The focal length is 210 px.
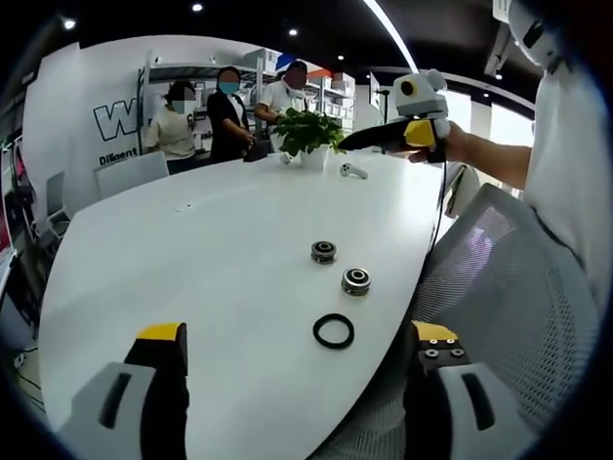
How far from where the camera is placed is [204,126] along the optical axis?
92.96 inches

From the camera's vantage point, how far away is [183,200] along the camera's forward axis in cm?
57.3

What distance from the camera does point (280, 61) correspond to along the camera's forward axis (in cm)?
274.1

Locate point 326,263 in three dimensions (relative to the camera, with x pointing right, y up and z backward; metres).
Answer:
(0.032, -0.054, -0.329)

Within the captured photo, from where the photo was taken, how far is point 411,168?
133.1cm

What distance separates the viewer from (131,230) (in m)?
0.40

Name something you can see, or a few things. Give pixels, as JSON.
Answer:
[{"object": "ring", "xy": [334, 331]}]

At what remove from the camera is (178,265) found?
0.30 meters

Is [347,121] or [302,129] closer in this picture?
[302,129]

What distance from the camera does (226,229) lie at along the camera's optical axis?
0.42 metres

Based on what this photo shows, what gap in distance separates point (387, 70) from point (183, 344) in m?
5.80

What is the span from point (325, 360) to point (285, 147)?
0.93m

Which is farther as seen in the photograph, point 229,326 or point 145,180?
point 145,180

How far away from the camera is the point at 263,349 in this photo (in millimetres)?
190

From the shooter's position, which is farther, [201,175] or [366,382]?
[201,175]

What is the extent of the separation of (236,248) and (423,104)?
0.38 m

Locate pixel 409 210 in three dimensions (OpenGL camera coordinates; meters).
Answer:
(0.309, 0.059, -0.563)

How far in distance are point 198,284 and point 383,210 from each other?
483mm
